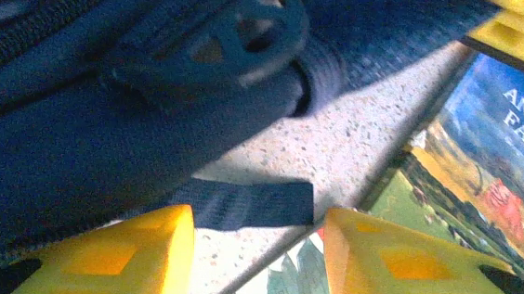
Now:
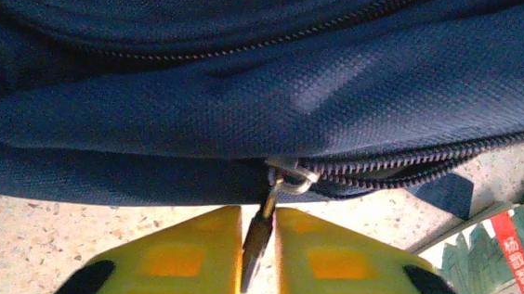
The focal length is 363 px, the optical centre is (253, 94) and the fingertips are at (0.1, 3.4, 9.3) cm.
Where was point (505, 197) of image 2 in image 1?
[348, 198]
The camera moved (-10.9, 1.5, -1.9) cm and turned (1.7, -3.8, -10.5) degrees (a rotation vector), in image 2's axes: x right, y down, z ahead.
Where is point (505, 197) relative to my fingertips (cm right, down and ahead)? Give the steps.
Match in image 1: (348, 198)
Lens distortion: small
Without the rotation = (348, 198) rotated by (-1.7, 3.8, 10.5) degrees = (353, 230)
Shift in x = 353 − 505 = -152 px
Pixels from centre = 353 − 253 = 100 px
Depth = (focal length × move right − pixels from centre × move ahead) ÷ shift = (363 × (-10.9) − 100 × (-1.9)) ÷ (-152) = (-3956.7 − (-190)) ÷ (-152) = -3766.7 ÷ (-152) = 24.8 cm
Right of the camera ≈ 17.5 cm
Down from the camera ≈ 7.2 cm
From the fingertips = (right, down, depth) − fingertips = (17.5, 7.2, 24.8) − (0.1, 3.4, 9.3) = (17.4, 3.8, 15.5) cm
Between the fingers? no
